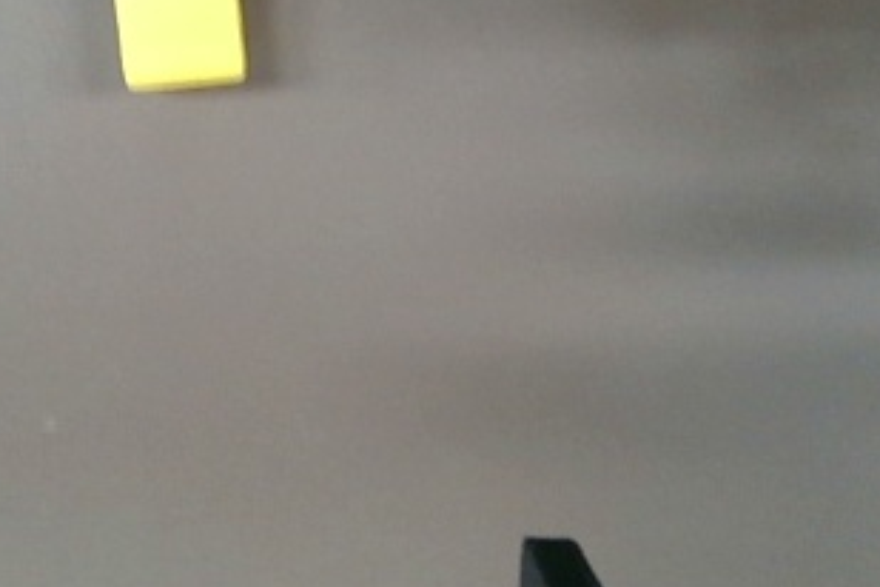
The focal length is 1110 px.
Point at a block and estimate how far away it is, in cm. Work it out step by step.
Position in the image: (175, 21)
Endpoints: (117, 29), (242, 17)
Size in pixels = sqrt((242 - 117)^2 + (29 - 17)^2) = 126 px
Real size: about 5.1 cm
Depth = focal length * real size / size in pixels = 1110 * 5.1 / 126 = 44.9 cm
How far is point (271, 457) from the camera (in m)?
0.525
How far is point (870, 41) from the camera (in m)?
0.494
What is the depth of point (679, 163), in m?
0.503
